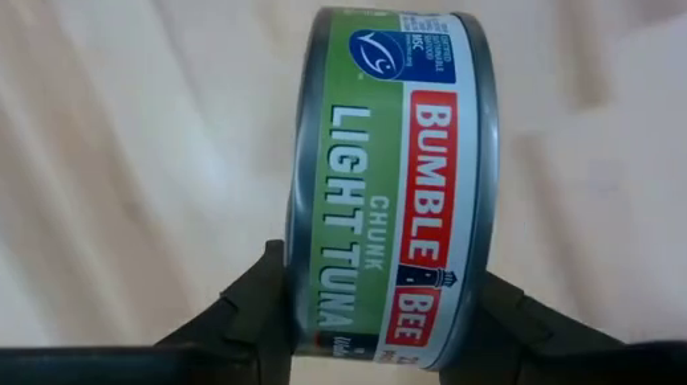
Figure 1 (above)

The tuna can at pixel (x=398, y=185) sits 0.066 m from the camera.
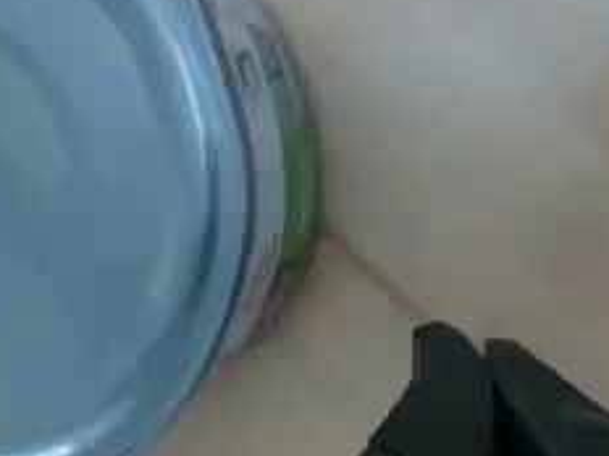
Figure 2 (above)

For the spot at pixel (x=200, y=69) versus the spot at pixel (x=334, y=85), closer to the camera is the spot at pixel (x=200, y=69).
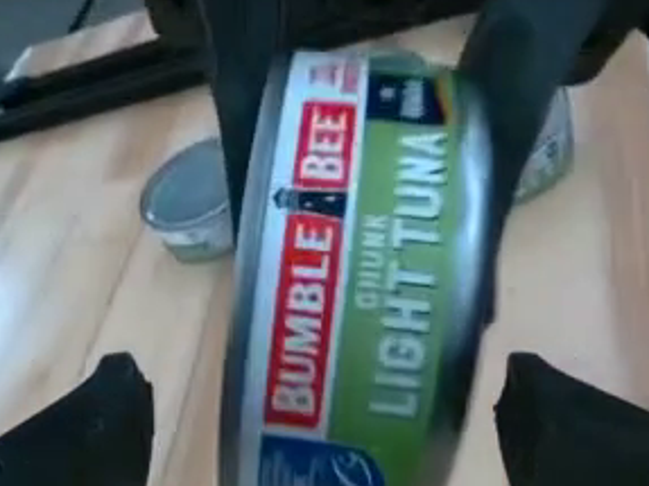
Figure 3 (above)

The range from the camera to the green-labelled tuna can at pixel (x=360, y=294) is 0.107 m.
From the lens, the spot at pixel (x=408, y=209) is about 0.109 m away.
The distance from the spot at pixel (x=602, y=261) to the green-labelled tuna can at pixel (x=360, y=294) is 0.291 m.
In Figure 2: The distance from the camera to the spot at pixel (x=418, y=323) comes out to 0.123 m.
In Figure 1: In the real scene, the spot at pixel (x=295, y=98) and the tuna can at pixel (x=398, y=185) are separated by 0.143 m, point to point.
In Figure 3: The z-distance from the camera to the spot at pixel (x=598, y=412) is 0.086 m.
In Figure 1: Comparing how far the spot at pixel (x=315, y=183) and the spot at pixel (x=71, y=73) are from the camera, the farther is the spot at pixel (x=71, y=73).
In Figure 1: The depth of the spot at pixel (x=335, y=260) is 0.069 m.
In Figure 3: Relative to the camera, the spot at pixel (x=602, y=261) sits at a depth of 0.368 m.
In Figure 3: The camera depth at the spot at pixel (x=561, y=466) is 0.088 m.
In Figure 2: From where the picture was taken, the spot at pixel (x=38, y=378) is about 0.103 m away.
